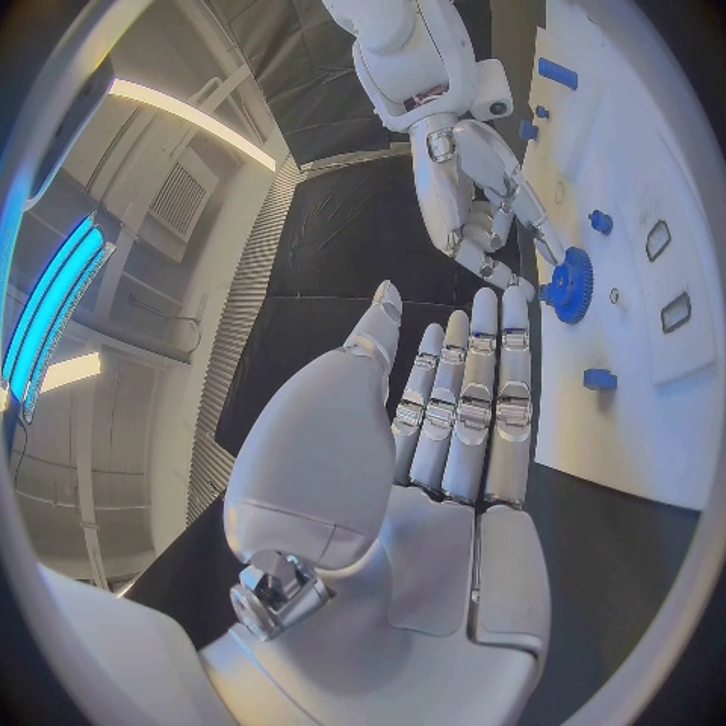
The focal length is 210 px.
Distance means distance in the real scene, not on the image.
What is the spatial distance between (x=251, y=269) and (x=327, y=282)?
70.5 centimetres

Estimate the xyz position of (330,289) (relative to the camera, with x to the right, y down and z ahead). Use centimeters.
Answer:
(-16.3, -28.0, 89.6)

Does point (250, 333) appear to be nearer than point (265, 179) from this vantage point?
Yes

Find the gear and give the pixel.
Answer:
(569,282)

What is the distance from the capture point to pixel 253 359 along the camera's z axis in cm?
101.6

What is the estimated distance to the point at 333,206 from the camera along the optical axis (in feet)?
3.240

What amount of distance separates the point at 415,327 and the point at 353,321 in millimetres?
253

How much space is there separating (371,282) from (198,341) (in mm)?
1497

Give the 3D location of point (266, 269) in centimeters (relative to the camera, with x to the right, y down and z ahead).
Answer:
(-62.0, -48.2, 113.3)

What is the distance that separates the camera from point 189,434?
123.2 centimetres

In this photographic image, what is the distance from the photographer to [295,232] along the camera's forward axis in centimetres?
106.8

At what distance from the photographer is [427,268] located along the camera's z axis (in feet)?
2.453

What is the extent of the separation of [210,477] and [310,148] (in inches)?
72.59

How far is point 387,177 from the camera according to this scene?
2.947ft

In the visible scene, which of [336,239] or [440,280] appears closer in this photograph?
[440,280]

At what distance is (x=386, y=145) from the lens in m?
0.938

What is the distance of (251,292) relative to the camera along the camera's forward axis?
115.6cm
